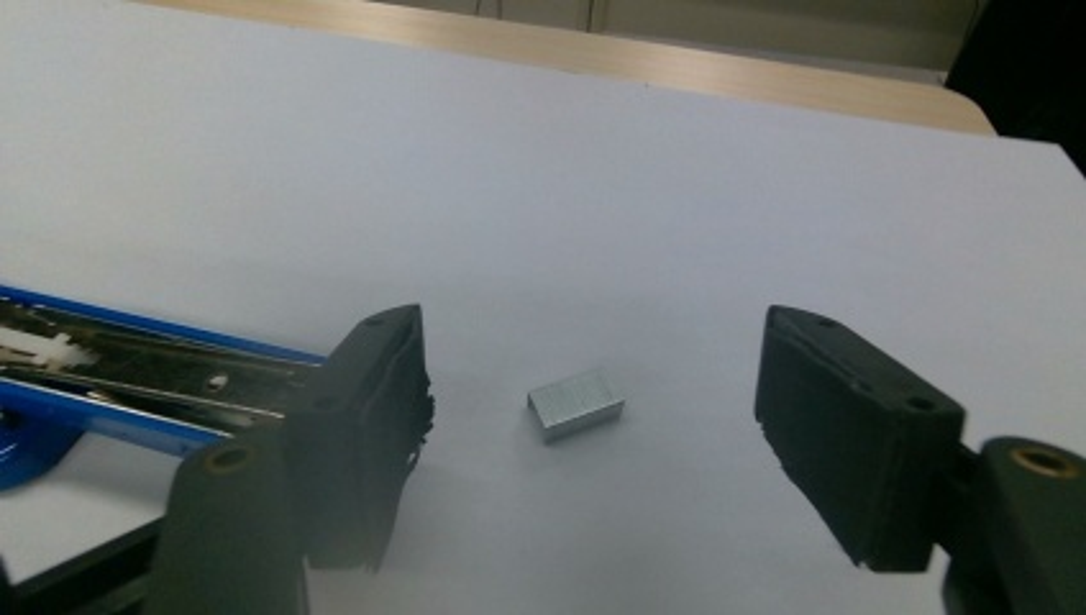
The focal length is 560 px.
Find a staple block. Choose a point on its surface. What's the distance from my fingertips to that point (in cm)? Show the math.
Where the fingertips would meet: at (586, 339), depth ≈ 11.2 cm
Staple block: at (577, 401), depth ≈ 15.2 cm
Ahead = object depth − fingertip depth = 15.2 − 11.2 = 4.0 cm
Right of the fingertips ≈ 0.1 cm
Down from the fingertips ≈ 1.9 cm
Total distance = √(ahead² + right² + down²) = √(4.0² + 0.1² + 1.9²) = 4.4 cm
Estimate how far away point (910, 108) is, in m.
0.324
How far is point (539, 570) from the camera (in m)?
0.129
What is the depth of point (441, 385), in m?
0.160
